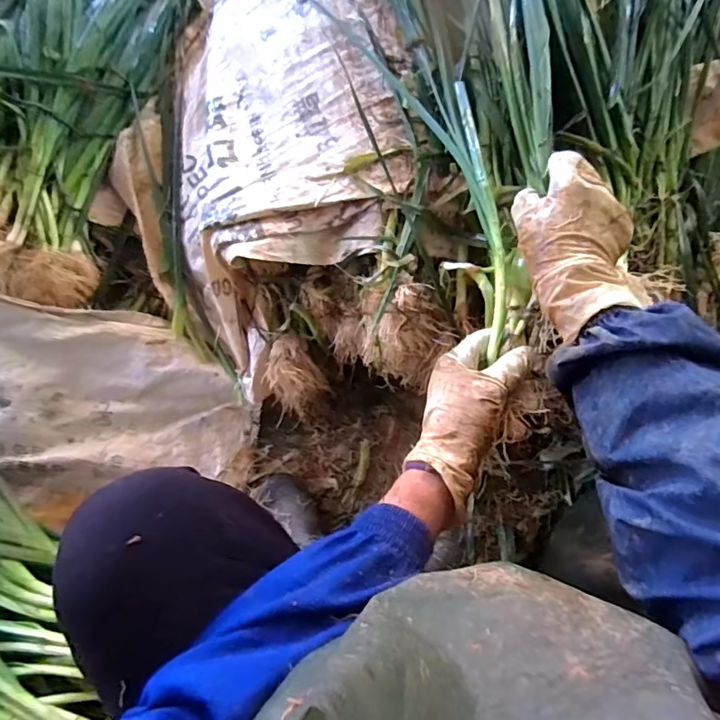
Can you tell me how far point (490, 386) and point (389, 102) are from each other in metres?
0.36

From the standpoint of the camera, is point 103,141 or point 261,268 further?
point 103,141

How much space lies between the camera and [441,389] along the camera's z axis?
39.3cm

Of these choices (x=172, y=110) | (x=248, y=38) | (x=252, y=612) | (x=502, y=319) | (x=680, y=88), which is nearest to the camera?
(x=252, y=612)

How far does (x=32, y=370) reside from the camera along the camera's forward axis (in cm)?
70.0

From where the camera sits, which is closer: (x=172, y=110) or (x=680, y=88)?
(x=680, y=88)

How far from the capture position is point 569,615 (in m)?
0.25

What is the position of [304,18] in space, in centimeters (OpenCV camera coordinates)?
(-7.1, -43.4, 61.5)

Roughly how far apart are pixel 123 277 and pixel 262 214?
1.054 feet

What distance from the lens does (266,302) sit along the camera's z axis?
0.61 m

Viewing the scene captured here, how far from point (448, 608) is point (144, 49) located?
2.863 feet

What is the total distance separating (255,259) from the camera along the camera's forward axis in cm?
56.2

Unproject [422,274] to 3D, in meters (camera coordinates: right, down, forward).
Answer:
(0.071, -0.098, 0.567)

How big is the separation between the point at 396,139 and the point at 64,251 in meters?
0.49

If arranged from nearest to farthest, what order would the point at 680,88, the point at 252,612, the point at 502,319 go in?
the point at 252,612, the point at 502,319, the point at 680,88

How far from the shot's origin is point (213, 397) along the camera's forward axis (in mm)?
710

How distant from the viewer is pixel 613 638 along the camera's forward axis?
0.25 metres

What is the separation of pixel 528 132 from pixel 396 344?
0.754 feet

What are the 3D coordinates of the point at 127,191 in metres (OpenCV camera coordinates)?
(-0.331, -0.241, 0.699)

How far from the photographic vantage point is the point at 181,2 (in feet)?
2.54

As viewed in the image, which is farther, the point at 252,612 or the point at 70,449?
the point at 70,449

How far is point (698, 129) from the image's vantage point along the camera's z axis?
559 millimetres

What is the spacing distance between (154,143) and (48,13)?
0.24 meters
